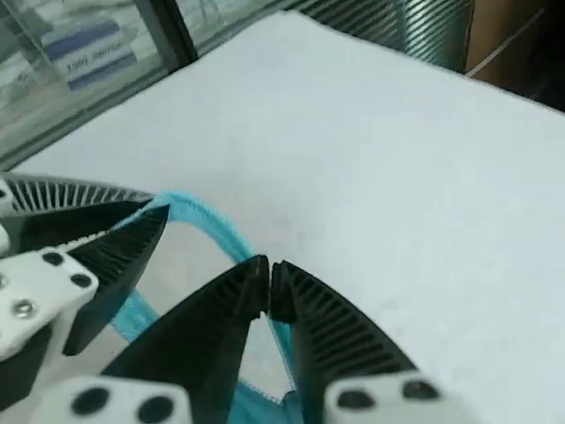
Which is more close to camera, the spot at (x=376, y=178) or the spot at (x=255, y=286)?

The spot at (x=255, y=286).

Which is more close to camera, the spot at (x=384, y=221) or the spot at (x=12, y=56)?

The spot at (x=384, y=221).

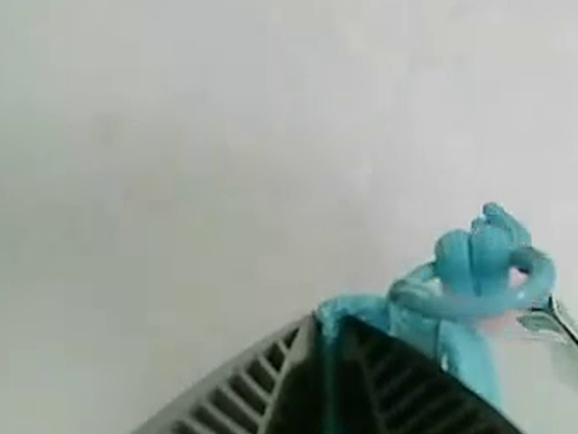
Which is more close to camera, the spot at (x=556, y=12) or the spot at (x=81, y=426)?

The spot at (x=81, y=426).

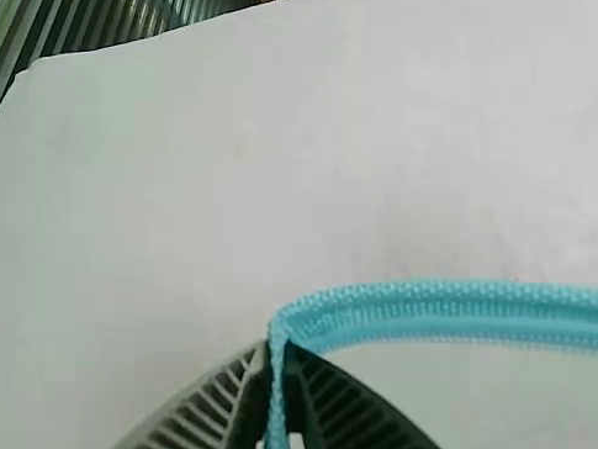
Which is more close to camera, the spot at (x=165, y=313) or the spot at (x=49, y=82)?

The spot at (x=165, y=313).

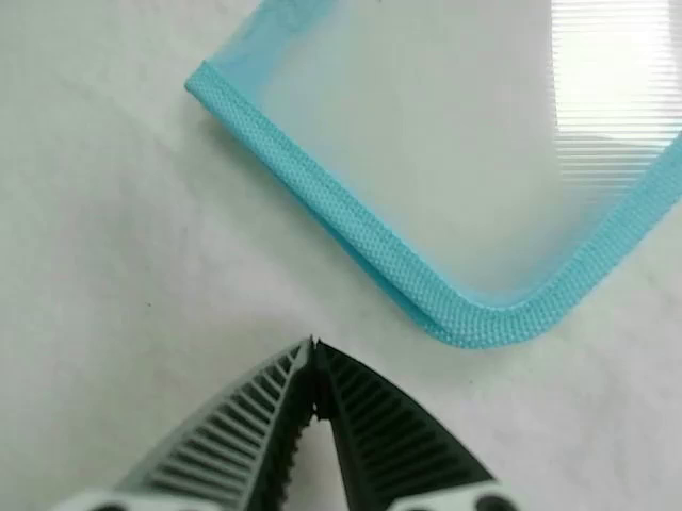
Which is more close to camera, the spot at (x=68, y=369) or the spot at (x=232, y=448)?

The spot at (x=232, y=448).

